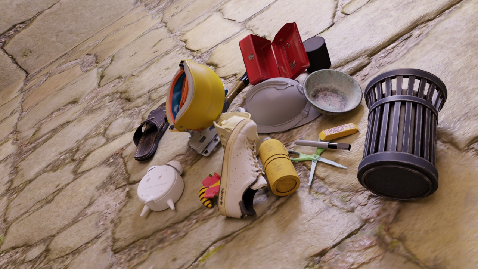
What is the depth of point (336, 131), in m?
0.846
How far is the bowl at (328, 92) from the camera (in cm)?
92.4
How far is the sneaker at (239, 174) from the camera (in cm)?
81.5
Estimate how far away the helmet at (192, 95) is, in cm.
100.2
